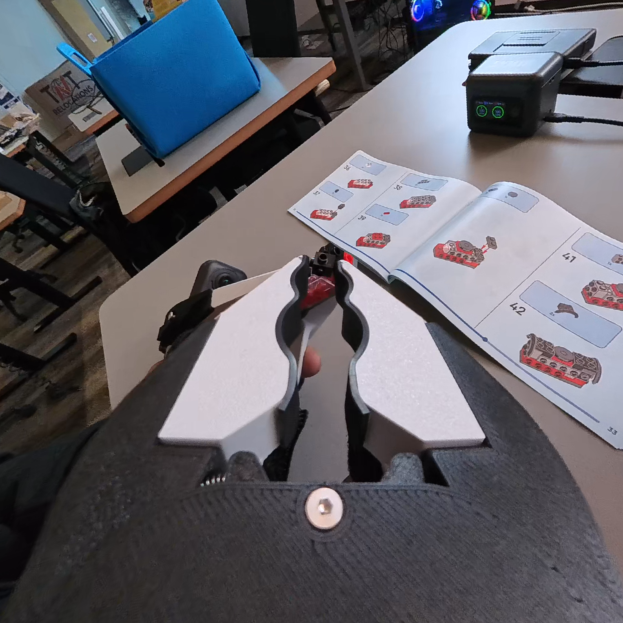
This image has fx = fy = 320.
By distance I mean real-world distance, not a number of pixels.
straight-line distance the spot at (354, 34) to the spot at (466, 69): 2.46 m
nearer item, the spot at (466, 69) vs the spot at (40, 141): the spot at (466, 69)
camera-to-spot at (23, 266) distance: 3.30 m
